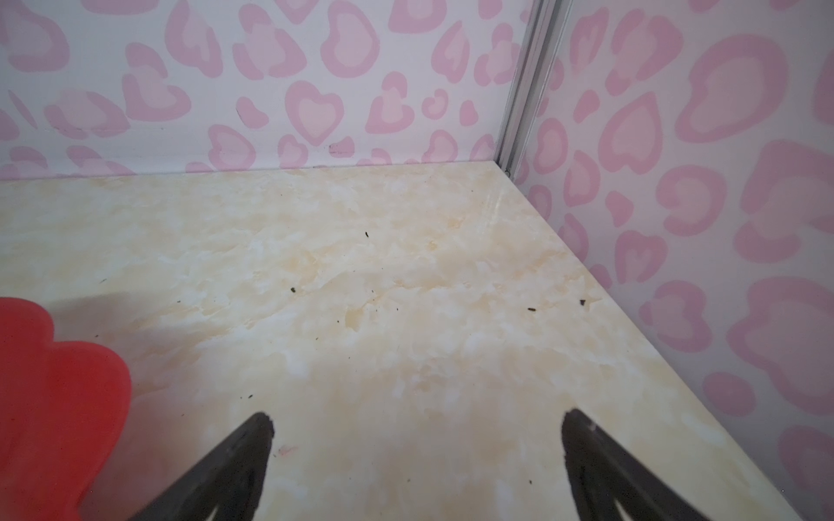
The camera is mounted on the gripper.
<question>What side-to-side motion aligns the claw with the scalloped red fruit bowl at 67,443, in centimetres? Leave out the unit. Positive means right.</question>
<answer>-16.2</answer>
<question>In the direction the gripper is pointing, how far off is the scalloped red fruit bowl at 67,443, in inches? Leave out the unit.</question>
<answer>1.1</answer>
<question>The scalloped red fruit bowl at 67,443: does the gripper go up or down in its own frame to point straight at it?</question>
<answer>down</answer>
